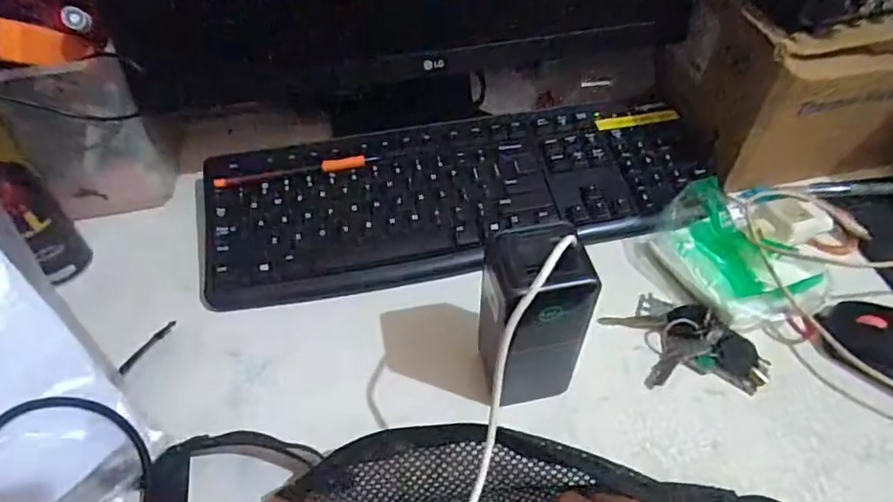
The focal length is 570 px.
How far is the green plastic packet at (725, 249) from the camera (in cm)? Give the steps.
Opposite edges: (671, 201), (813, 312)
Physical size ~ 13.9 cm
Apparent size = sqrt((813 - 671)**2 + (312 - 201)**2) = 180 px
Depth = focal length * physical size / apparent size = 570 * 13.9 / 180 = 44.0 cm
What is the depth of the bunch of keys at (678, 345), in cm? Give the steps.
Opposite edges: (597, 319), (768, 379)
Physical size ~ 13.1 cm
Apparent size = sqrt((768 - 597)**2 + (379 - 319)**2) = 181 px
Depth = focal length * physical size / apparent size = 570 * 13.1 / 181 = 41.3 cm
